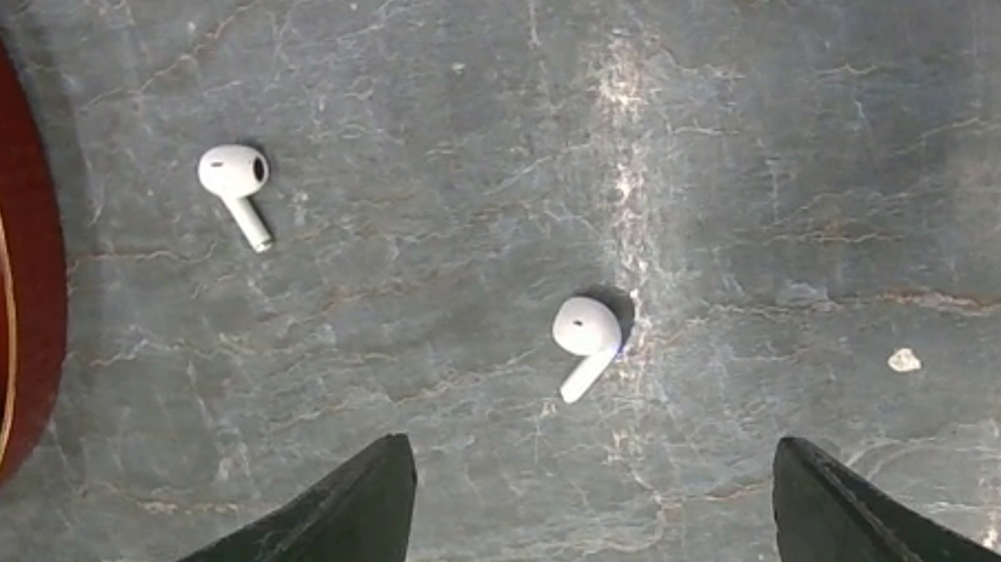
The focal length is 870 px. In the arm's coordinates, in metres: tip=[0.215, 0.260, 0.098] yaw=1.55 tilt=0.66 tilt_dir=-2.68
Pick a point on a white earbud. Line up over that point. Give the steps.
White earbud: pixel (587, 327)
Spot straight below the gripper: (706, 323)
Gap right in the picture ≈ -0.029 m
Gap up in the picture ≈ -0.001 m
Picture right, in the arm's axes = (cos(yaw), sin(yaw)) = (cos(1.55), sin(1.55)) = (0.021, 1.000)
Picture up, in the arm's axes = (-sin(yaw), cos(yaw)) = (-1.000, 0.021)
Move = gap right * picture right + gap up * picture up = -0.029 * (0.021, 1.000) + (-0.001) * (-1.000, 0.021) = (0.000, -0.029) m
Target = tip + move = (0.215, 0.260) + (0.000, -0.029) = (0.215, 0.231) m
Distance to move = sqrt(0.000^2 + (-0.029)^2) = 0.029 m
Lined up already (within 0.02 m)? 0.029 >= 0.02, so no
